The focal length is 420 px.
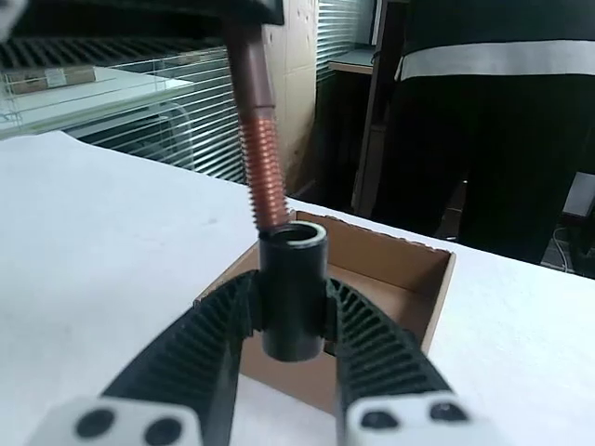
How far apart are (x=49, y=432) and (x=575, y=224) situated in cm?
190.2

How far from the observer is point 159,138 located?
97.2cm

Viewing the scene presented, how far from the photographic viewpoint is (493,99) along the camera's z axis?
2.221 ft

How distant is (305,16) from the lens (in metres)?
1.214

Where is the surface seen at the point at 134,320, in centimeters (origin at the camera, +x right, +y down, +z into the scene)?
(-13.7, 7.8, 33.7)

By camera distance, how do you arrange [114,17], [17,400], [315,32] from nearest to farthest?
[114,17] → [17,400] → [315,32]

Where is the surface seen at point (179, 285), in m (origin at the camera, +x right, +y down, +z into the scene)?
(-0.113, 0.056, 0.376)

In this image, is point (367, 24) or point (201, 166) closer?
point (201, 166)

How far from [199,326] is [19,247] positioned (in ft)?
1.307

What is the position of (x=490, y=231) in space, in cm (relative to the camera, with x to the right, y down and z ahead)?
(35.8, 1.7, 81.7)

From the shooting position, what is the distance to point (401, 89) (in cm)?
75.9

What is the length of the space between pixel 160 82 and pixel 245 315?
38.10 inches

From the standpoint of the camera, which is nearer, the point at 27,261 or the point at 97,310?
the point at 97,310

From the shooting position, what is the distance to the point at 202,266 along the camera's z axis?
15.79 inches

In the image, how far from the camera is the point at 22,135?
68.0 centimetres

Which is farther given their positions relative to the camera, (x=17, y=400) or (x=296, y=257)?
(x=17, y=400)

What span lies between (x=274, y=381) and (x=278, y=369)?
12 millimetres

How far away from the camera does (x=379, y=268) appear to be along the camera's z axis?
38.7 centimetres

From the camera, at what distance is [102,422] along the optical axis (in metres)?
0.072

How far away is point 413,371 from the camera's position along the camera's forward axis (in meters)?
0.090

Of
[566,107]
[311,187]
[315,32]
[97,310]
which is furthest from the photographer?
[311,187]

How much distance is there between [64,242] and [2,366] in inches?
6.18

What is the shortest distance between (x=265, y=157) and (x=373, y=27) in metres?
1.810
